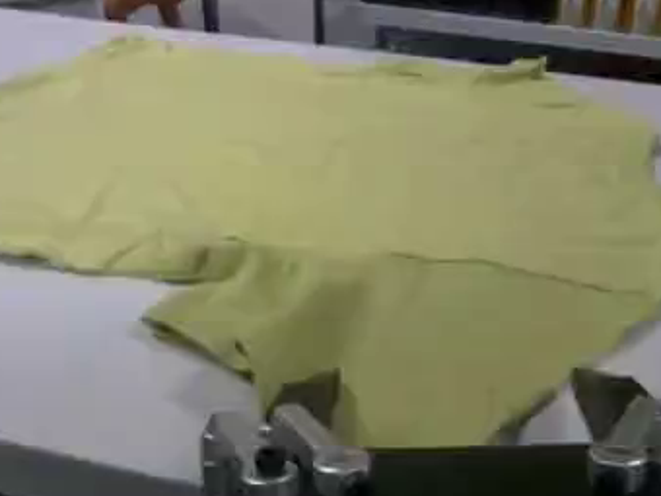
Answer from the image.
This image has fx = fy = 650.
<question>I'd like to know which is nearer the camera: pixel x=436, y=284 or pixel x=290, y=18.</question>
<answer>pixel x=436, y=284</answer>
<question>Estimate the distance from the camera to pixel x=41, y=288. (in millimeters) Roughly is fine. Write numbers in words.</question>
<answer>three hundred two millimetres</answer>
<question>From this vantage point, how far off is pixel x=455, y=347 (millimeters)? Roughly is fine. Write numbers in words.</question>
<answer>two hundred fifty millimetres</answer>
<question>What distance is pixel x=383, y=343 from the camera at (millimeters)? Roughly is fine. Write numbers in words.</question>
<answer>two hundred fifty-five millimetres</answer>
